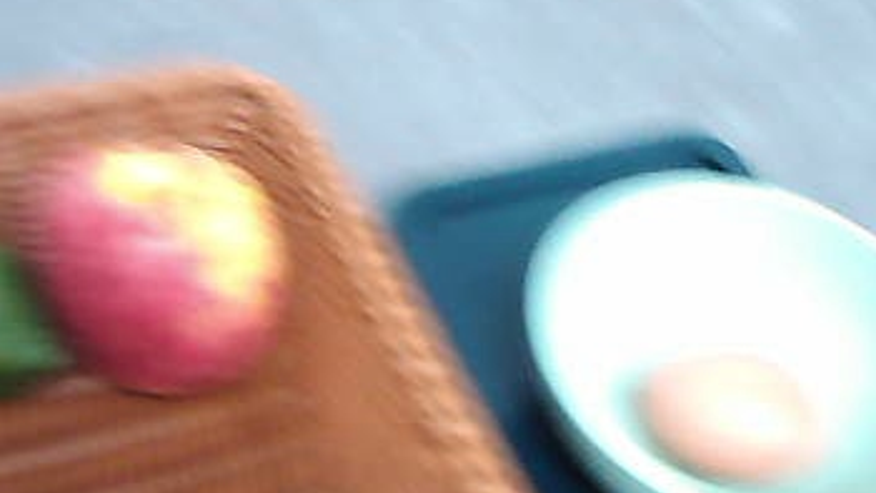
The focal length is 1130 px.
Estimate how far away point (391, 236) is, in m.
0.447
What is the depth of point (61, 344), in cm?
35.6
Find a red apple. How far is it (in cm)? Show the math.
Pixel: (161, 256)
Edge pixels: (162, 146), (162, 391)
Size in the image = 391 − 146 = 245 px
Physical size ≈ 7.7 cm
Depth = focal length × physical size ÷ size in the image = 1130 × 7.7 ÷ 245 = 35.5 cm
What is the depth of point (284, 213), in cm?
39.1
